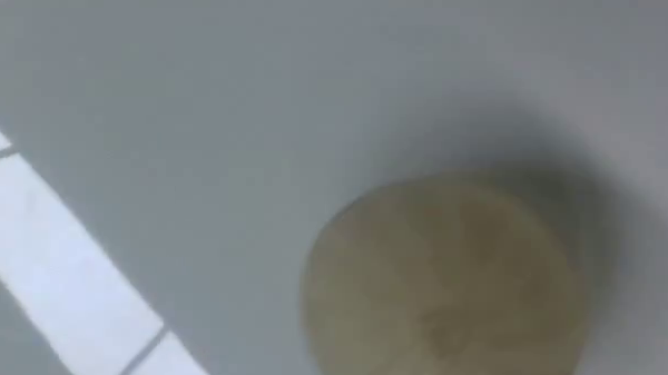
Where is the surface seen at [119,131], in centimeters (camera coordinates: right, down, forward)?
(-5.0, -1.3, 23.5)

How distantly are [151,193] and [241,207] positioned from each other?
2.3 centimetres

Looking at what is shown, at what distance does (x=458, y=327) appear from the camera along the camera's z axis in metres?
0.19

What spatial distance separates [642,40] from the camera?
19.2cm

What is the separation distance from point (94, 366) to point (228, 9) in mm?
94

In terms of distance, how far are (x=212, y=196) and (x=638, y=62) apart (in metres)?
0.09

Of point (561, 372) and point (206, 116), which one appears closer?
point (561, 372)

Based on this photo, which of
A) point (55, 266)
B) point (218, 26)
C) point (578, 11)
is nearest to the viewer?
point (578, 11)

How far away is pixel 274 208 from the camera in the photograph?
0.730 feet

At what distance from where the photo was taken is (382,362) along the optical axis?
7.28 inches

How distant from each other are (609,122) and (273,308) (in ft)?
0.27

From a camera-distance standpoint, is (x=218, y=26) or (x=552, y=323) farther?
(x=218, y=26)

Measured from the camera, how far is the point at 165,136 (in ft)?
0.76

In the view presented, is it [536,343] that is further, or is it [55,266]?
[55,266]

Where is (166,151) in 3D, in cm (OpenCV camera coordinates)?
(-3.8, -0.8, 23.1)

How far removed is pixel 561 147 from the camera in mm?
201

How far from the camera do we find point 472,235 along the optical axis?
200 mm

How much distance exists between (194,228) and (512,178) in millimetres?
73

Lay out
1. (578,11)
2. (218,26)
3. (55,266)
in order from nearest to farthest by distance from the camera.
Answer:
(578,11), (218,26), (55,266)

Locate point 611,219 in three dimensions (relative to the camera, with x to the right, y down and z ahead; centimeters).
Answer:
(5.3, 0.6, 19.9)

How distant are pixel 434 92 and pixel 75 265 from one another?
0.10 metres

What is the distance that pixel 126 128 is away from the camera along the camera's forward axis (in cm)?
23.4

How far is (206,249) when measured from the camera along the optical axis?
23.0cm
